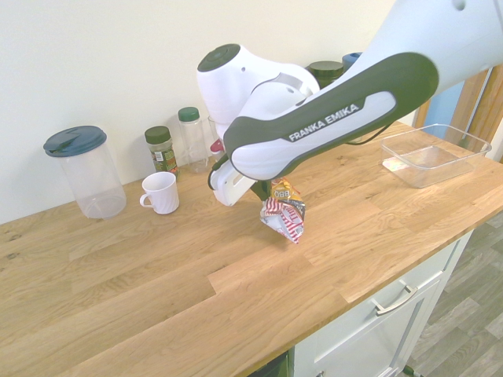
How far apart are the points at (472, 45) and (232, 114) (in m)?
0.295
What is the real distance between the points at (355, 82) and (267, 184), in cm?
38.8
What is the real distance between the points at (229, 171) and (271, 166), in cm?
16.9
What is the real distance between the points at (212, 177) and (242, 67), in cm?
19.3
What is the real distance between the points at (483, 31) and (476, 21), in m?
0.010
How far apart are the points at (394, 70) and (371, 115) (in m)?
0.047
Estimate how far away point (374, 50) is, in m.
0.283
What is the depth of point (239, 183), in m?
0.572
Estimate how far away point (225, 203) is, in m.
0.569
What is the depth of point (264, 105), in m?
0.388
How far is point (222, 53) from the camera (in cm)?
42.8
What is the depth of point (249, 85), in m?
0.436
